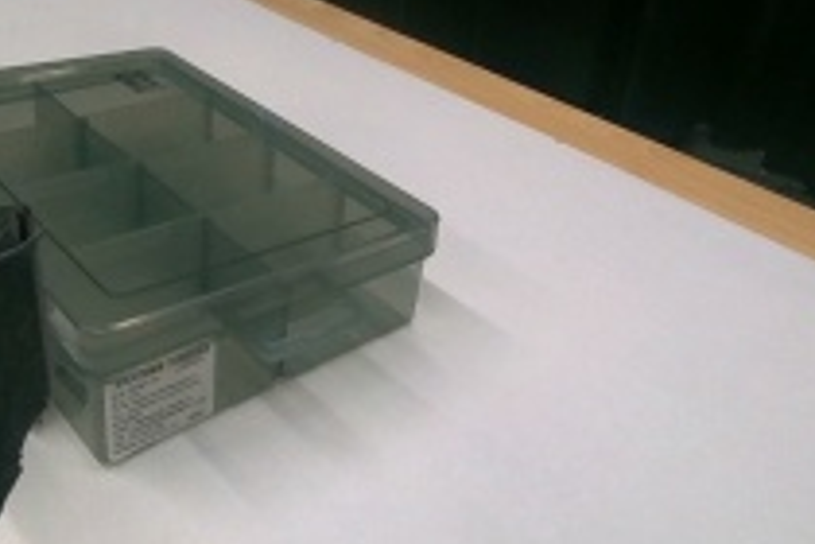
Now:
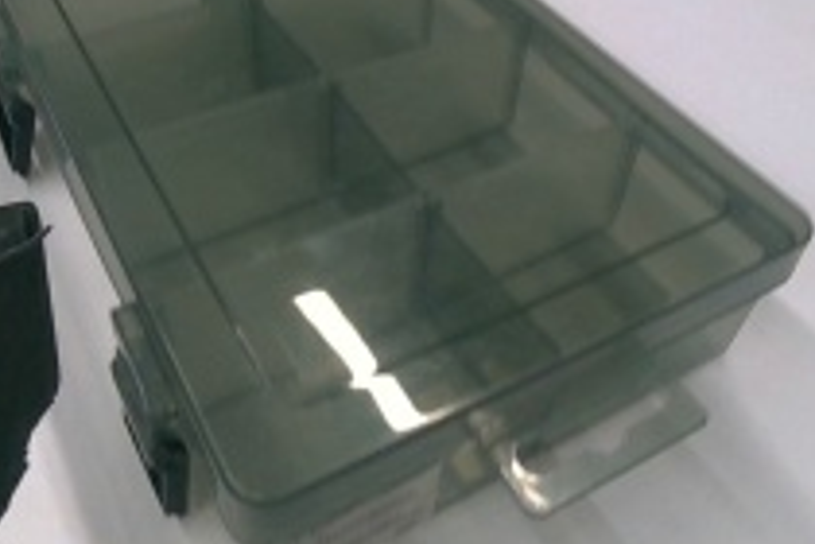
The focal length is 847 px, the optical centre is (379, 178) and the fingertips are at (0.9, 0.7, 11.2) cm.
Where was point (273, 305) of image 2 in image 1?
[109, 261]
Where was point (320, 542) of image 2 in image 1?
[136, 401]
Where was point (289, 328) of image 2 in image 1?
[118, 269]
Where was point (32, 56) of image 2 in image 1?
out of view
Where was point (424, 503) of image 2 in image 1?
[207, 392]
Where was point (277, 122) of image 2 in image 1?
[102, 185]
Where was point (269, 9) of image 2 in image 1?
[93, 127]
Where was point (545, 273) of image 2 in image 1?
[278, 249]
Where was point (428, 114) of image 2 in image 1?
[208, 190]
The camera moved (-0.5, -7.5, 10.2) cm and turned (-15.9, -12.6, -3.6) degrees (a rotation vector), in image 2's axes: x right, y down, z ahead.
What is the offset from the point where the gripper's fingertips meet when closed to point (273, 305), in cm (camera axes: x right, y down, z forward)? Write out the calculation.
In image 1: (109, 261)
Lens distortion: small
Without the rotation = (109, 261) rotated by (15.9, 12.6, 3.6) degrees = (305, 14)
Disparity in y = 14 - 305 = -291 px
Pixels from centre = 14 - 178 = -164 px
Depth = (focal length * move down - pixels from centre * move ahead) / disparity = (847 * (-7.5) - (-164) * 10.2) / (-291) = (-6352.5 - (-1672.8)) / (-291) = -4679.7 / (-291) = 16.1 cm
Right of the camera = (x - centre x) * depth / focal length = (273 - 379) * 16.1 / 847 = -2.0 cm
Down from the camera = (y - centre y) * depth / focal length = (305 - 178) * 16.1 / 847 = 2.4 cm
From the fingertips = (right, down, depth) - fingertips = (-2.0, 2.4, 16.1) - (0.9, 0.7, 11.2) = (-2.9, 1.7, 4.9) cm
Would closing now pinch that exact spot? no
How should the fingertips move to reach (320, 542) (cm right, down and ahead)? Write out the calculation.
In image 1: (136, 401)
Lens distortion: small
Without the rotation = (136, 401) rotated by (15.9, 12.6, 3.6) degrees = (328, 148)
Disparity in y = 148 - 542 = -394 px
Pixels from centre = 148 - 178 = -30 px
Depth = (focal length * move down - pixels from centre * move ahead) / disparity = (847 * (-7.5) - (-30) * 10.2) / (-394) = (-6352.5 - (-306)) / (-394) = -6046.5 / (-394) = 15.3 cm
Right of the camera = (x - centre x) * depth / focal length = (320 - 379) * 15.3 / 847 = -1.1 cm
Down from the camera = (y - centre y) * depth / focal length = (542 - 178) * 15.3 / 847 = 6.6 cm
From the fingertips = (right, down, depth) - fingertips = (-1.1, 6.6, 15.3) - (0.9, 0.7, 11.2) = (-2.0, 5.9, 4.1) cm
Would closing now pinch that exact spot? no
